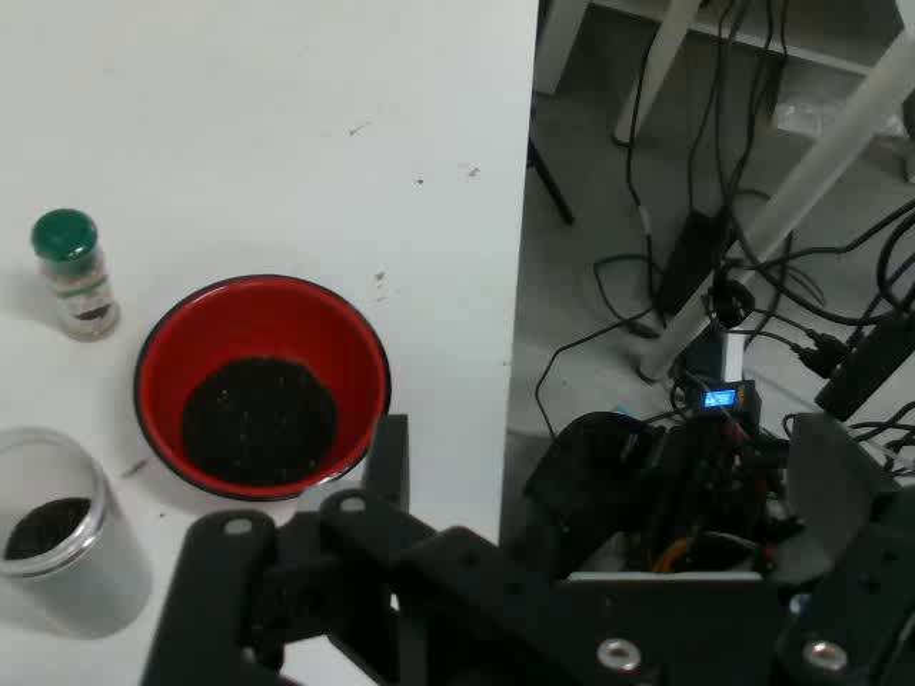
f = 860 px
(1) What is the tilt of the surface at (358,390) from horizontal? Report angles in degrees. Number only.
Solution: 70
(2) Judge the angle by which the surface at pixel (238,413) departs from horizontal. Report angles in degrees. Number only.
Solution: 18
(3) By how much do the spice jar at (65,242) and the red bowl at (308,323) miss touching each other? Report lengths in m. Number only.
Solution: 0.042
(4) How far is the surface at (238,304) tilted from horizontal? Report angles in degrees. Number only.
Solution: 69
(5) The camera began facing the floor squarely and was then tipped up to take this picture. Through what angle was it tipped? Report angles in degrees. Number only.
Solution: 29
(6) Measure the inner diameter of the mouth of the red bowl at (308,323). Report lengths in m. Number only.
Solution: 0.142
